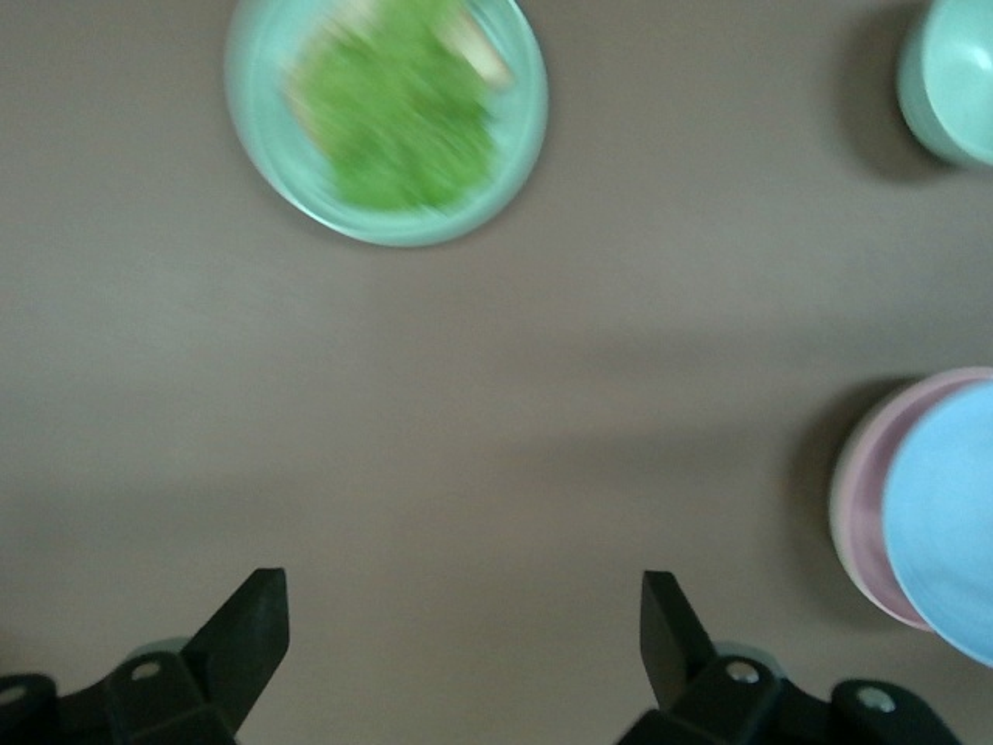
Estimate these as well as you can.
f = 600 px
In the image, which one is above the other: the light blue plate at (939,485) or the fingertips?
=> the light blue plate at (939,485)
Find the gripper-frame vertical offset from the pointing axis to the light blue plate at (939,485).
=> down by 1.5 inches
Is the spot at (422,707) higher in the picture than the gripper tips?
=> no
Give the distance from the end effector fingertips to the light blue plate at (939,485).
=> 16.6 inches
